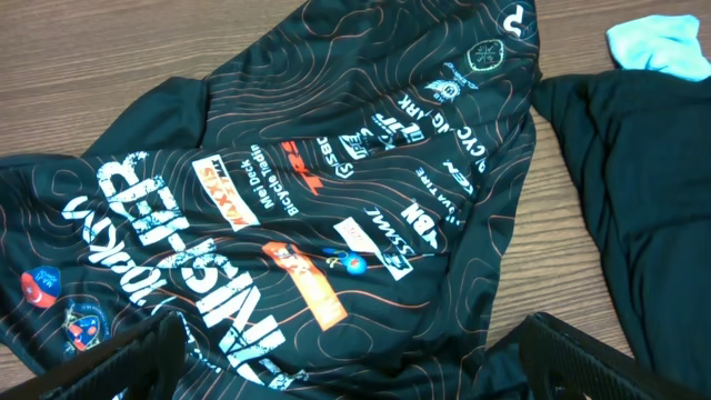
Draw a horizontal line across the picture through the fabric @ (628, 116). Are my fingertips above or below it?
The fingertips appear below the fabric @ (628, 116) in the picture.

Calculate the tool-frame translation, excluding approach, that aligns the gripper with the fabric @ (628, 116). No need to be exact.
25 centimeters right and 0 centimeters up should do it.

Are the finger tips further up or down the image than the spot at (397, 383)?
In the image, the finger tips appear further up.

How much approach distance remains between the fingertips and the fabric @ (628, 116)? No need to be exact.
The fabric @ (628, 116) is 26 centimeters ahead.

